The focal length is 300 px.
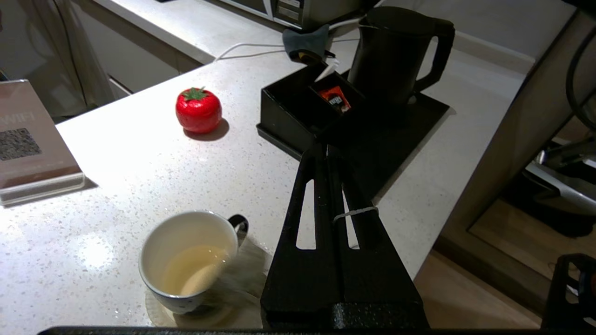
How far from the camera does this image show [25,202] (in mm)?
407

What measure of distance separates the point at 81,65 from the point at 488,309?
2.13 m

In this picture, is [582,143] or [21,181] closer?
[21,181]

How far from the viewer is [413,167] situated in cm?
53.8

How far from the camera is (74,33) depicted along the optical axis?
4.246 ft

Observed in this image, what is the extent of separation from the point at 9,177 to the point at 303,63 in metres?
0.59

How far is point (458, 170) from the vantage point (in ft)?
1.78

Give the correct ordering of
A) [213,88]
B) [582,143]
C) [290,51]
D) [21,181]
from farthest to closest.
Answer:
[582,143], [290,51], [213,88], [21,181]

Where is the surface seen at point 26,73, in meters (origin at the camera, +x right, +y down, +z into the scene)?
(-1.291, -0.466, 1.418)

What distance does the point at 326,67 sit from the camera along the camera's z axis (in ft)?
1.87

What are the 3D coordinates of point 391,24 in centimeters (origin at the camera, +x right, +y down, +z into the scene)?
(14.9, -23.8, 48.8)

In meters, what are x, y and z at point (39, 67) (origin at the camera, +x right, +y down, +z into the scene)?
(-1.257, -0.503, 1.448)

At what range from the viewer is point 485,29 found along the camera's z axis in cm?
85.8

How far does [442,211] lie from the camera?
0.48 meters

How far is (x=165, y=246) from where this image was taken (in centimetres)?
30.9

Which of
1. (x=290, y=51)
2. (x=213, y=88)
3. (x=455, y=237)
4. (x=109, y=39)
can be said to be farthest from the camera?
(x=455, y=237)

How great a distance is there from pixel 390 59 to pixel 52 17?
1.53 metres

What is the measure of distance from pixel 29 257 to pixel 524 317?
1597mm

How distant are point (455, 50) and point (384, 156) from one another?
0.58 m

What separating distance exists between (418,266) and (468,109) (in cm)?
44.4

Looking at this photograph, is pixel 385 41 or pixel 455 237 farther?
pixel 455 237

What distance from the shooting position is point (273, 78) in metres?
0.68

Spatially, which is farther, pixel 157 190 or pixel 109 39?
pixel 109 39
